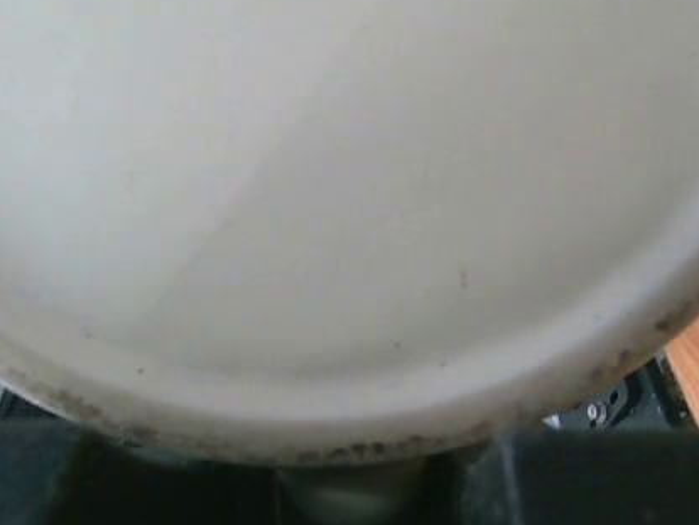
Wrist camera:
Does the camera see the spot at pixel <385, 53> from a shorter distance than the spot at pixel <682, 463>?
No
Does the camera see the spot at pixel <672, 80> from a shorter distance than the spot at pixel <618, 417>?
Yes
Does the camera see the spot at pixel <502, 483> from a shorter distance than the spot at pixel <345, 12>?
Yes
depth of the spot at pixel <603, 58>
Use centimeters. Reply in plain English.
It's 5.9 centimeters away.
